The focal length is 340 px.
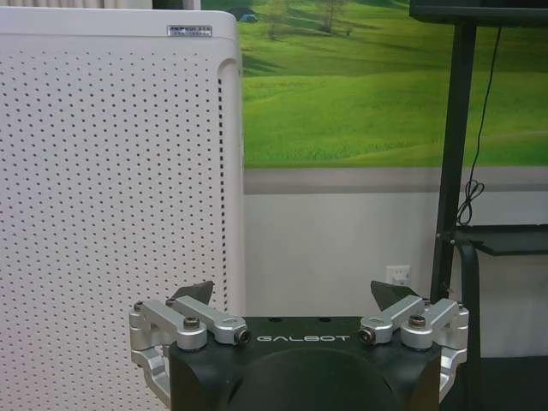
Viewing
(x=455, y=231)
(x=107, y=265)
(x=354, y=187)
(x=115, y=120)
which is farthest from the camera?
(x=354, y=187)

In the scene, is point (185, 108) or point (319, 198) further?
point (319, 198)

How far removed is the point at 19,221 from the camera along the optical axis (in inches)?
22.61

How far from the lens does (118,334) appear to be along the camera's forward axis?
2.041ft

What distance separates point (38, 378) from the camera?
631 millimetres

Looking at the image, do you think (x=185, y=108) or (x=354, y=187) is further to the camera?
(x=354, y=187)

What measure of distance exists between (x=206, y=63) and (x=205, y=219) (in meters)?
0.26

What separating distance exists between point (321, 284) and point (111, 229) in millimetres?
785

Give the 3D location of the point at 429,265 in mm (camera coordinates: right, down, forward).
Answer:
(544, 196, 1184)

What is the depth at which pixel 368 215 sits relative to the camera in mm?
1141

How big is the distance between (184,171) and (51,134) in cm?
22.3

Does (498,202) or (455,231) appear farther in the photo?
(498,202)

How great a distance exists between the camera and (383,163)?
110.6cm

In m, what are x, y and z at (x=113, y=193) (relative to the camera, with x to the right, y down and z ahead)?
(-0.278, -0.029, 0.573)

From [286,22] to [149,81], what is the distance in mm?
641

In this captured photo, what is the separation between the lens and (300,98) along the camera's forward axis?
105.7 centimetres

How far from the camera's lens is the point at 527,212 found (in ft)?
3.80

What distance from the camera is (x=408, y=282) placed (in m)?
1.18

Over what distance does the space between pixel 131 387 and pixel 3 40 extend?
0.63 metres

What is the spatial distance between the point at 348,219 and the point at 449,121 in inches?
16.67

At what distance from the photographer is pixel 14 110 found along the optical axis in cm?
53.9

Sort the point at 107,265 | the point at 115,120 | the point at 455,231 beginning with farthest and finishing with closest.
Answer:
the point at 455,231, the point at 107,265, the point at 115,120

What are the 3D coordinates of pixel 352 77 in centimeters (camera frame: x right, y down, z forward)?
(24.1, -41.7, 105.0)
